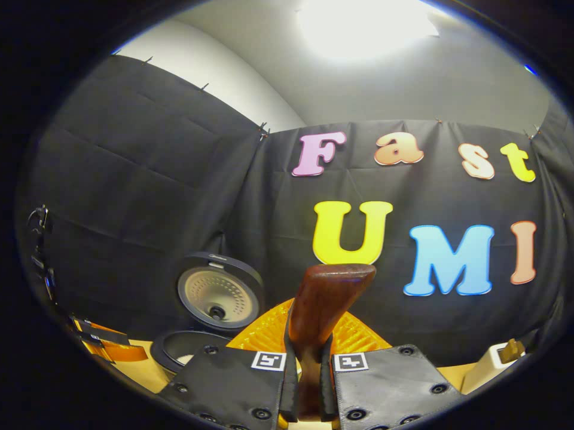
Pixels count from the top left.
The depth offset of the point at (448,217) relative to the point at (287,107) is -1.613 m.
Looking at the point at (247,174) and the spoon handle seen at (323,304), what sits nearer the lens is the spoon handle seen at (323,304).
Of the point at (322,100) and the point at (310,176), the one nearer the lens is the point at (310,176).
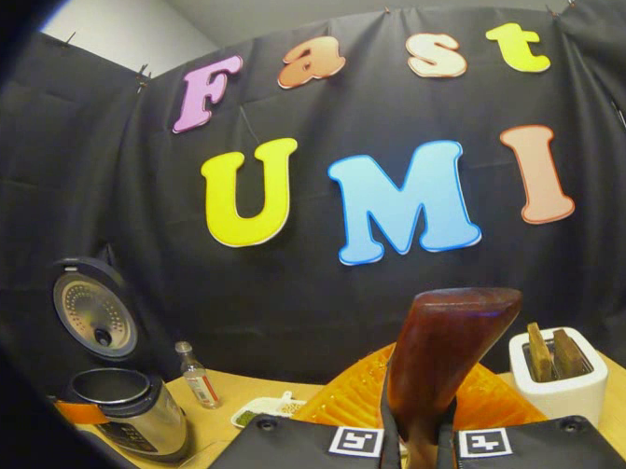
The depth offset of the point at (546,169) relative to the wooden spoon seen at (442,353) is 0.509 m.
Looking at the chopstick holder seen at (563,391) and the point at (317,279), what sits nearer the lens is the chopstick holder seen at (563,391).
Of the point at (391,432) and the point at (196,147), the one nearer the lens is the point at (391,432).
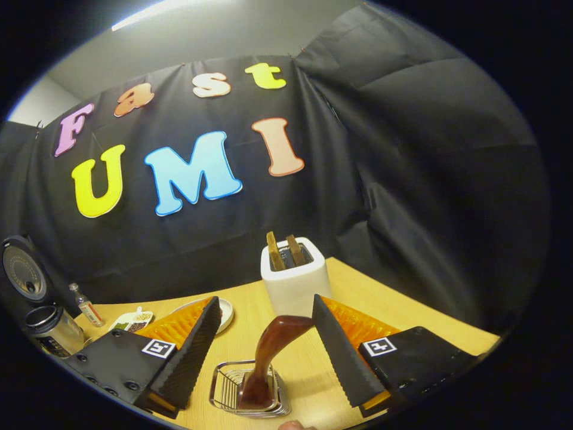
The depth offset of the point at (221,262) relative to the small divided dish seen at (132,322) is 0.319 m.
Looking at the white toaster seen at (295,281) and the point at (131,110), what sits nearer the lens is the white toaster seen at (295,281).
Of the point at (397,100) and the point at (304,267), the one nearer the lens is the point at (304,267).
